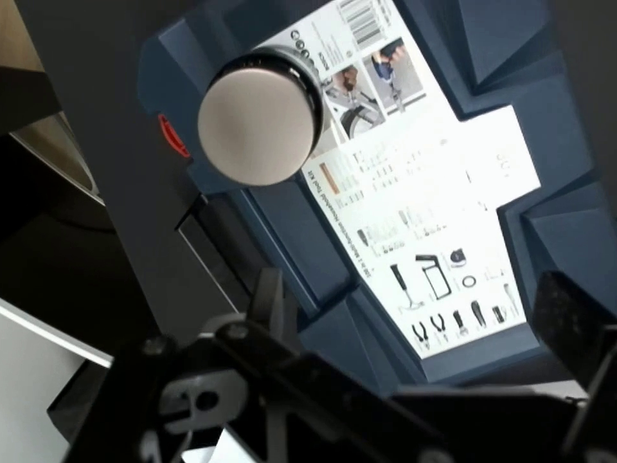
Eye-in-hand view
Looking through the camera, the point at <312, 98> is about 22.9 cm away.
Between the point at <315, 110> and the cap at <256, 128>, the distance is 3.2 cm.
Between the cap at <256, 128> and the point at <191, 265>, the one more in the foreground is the cap at <256, 128>.
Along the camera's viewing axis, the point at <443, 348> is 41.0 cm out.
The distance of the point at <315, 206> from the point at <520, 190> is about 15.2 cm.
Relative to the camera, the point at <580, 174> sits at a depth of 33.2 cm.
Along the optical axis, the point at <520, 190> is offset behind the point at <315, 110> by 10.9 cm.
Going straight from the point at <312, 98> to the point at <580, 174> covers 22.0 cm.
